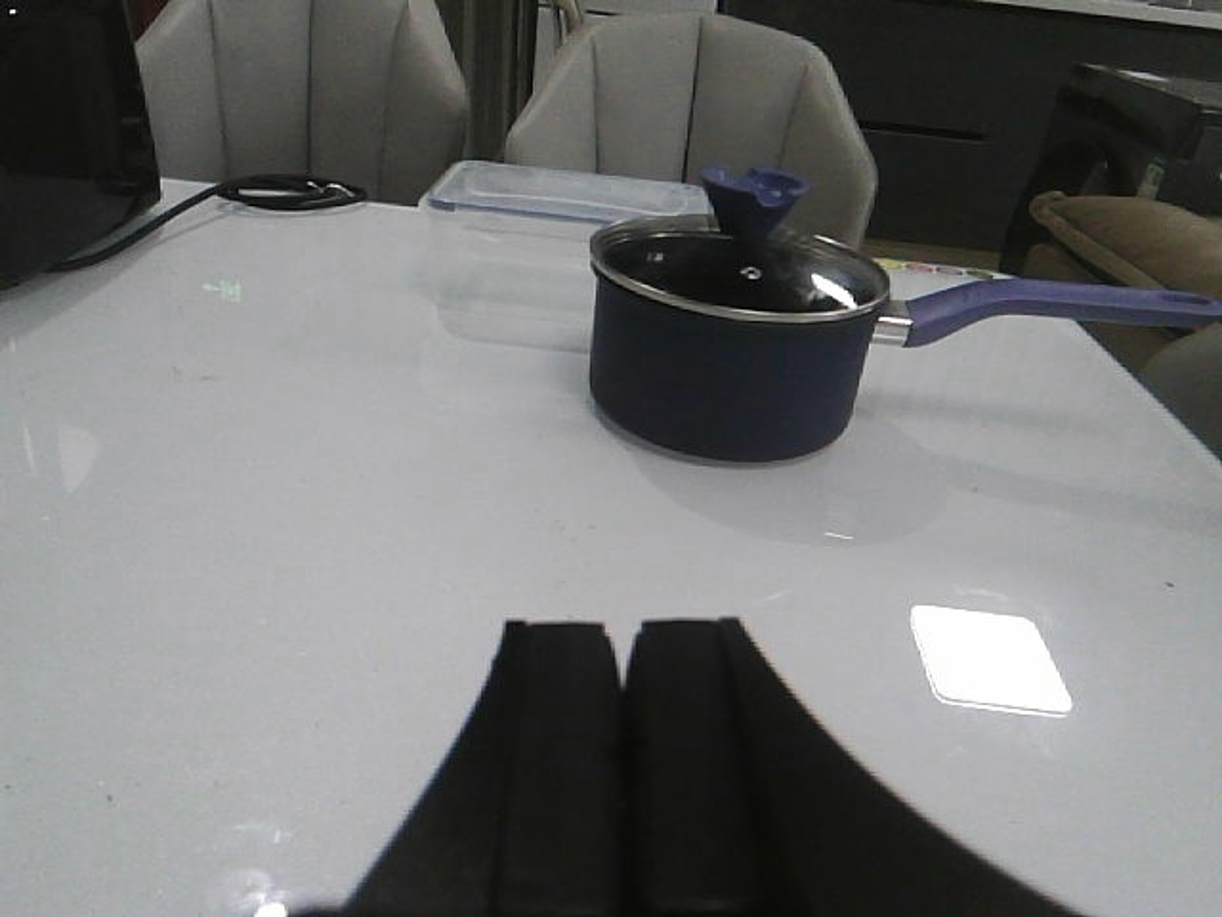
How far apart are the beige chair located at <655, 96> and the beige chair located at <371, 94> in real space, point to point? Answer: 470 mm
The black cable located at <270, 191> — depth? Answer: 887 mm
